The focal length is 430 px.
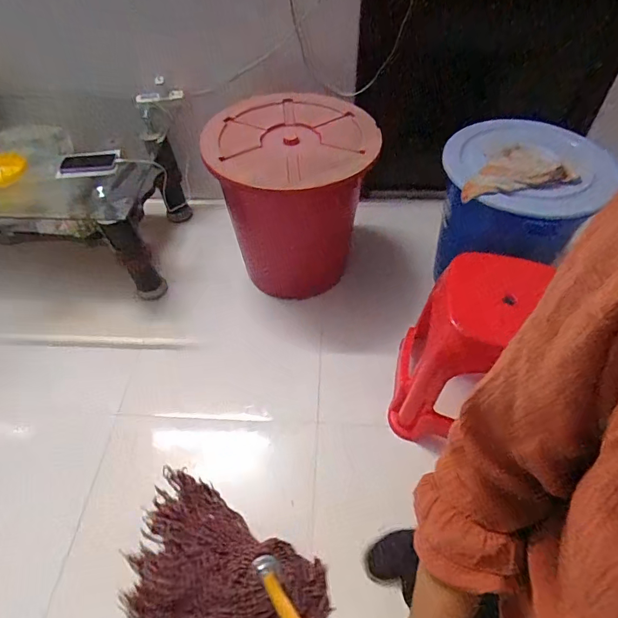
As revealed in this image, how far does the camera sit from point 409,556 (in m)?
1.002

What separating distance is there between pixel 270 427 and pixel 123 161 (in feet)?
3.173

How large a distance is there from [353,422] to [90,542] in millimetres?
811

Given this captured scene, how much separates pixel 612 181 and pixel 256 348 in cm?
117.5

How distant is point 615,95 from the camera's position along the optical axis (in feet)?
4.686

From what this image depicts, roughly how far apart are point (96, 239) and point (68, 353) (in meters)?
0.398

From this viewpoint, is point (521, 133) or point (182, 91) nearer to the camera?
point (521, 133)

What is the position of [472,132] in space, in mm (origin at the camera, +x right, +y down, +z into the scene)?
(517, -560, 1351)

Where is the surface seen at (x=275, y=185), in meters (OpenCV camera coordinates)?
(-0.096, -0.354, 1.218)

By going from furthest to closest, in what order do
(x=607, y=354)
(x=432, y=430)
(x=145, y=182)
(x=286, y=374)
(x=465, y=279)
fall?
(x=145, y=182) > (x=286, y=374) > (x=432, y=430) > (x=465, y=279) > (x=607, y=354)

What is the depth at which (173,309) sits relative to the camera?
1.563 metres

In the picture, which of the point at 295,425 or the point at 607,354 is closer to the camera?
the point at 607,354

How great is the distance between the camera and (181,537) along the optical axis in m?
1.057

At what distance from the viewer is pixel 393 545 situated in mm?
1023

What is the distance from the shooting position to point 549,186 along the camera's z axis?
1157mm

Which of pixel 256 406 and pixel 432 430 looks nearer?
pixel 432 430

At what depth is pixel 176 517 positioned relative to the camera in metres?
1.093

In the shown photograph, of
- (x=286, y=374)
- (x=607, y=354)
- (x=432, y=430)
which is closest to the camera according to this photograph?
(x=607, y=354)

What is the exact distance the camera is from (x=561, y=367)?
0.218m

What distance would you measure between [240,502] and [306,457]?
23.6cm

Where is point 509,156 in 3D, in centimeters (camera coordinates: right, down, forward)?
(58.2, -44.2, 123.7)

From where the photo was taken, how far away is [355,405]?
1.422 m

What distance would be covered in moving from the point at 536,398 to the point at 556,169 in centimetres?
112.9
